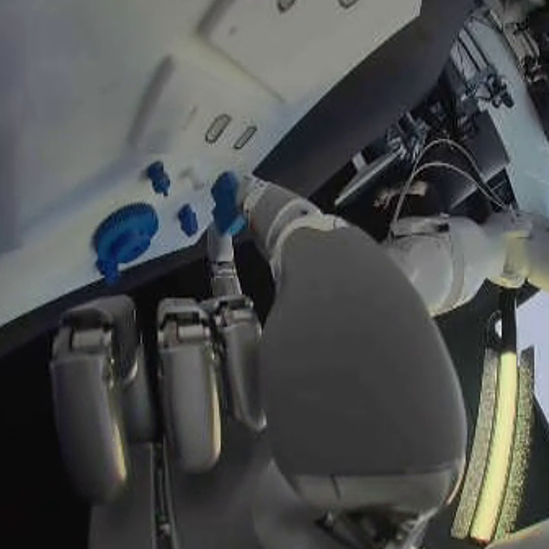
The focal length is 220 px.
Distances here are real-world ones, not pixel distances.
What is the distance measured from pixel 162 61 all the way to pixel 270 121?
0.121 metres

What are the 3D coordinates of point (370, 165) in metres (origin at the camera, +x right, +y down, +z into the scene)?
(0.673, -0.616, 1.404)

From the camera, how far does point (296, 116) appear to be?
211 millimetres

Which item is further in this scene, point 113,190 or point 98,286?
point 98,286

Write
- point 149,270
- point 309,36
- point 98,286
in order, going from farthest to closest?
point 149,270, point 98,286, point 309,36

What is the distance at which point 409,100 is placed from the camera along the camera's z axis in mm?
375

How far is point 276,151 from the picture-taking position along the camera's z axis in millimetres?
259

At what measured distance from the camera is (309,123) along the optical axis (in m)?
0.244

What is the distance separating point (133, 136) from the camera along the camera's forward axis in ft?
0.348

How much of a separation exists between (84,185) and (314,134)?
10.87 inches

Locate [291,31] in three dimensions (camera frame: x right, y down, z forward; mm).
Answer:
(10, -119, 104)

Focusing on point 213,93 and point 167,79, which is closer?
point 167,79

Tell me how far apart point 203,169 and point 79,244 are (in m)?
0.123

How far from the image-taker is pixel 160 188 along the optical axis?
146 millimetres

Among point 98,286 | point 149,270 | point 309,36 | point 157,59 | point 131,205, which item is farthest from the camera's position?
point 149,270

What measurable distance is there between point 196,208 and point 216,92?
0.147m

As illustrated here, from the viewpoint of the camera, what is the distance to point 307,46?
12.2 cm

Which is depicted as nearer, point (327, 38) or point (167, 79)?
point (167, 79)

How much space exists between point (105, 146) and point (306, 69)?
0.149 m

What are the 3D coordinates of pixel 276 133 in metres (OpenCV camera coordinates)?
(0.003, -0.120, 0.216)

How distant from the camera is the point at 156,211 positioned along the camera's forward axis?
0.630 feet

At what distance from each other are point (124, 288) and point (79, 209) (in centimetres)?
21.9

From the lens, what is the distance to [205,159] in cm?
17.9
